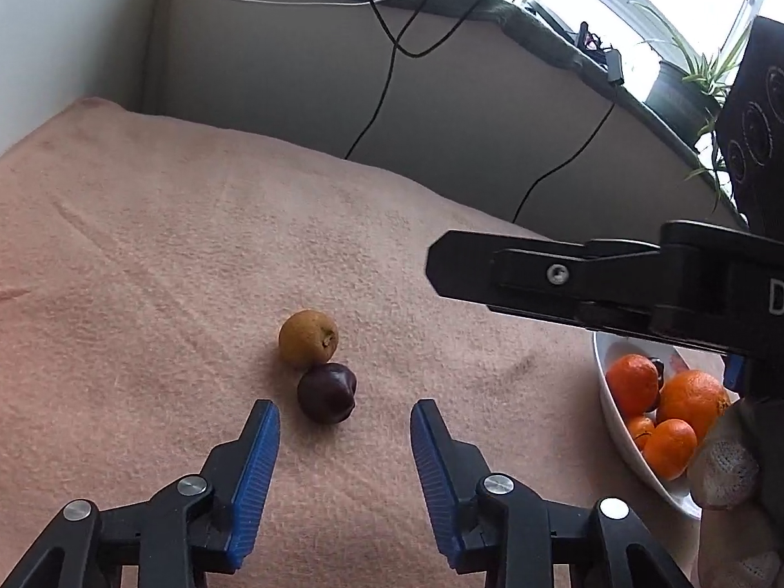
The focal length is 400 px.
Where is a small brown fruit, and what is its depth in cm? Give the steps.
Location: (308, 337)
Opposite edges: (278, 339), (338, 339)
Span in the image = 338 − 278 = 60 px
Actual span ≈ 2.5 cm
Distance from the camera = focal length × actual span ÷ span in the image = 400 × 2.5 ÷ 60 = 16.7 cm
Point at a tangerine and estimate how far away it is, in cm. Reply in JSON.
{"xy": [630, 378], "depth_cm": 19.9}
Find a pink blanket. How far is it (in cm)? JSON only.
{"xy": [129, 262], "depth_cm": 17.1}
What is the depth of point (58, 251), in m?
0.158
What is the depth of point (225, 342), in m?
0.163
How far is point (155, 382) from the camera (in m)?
0.140
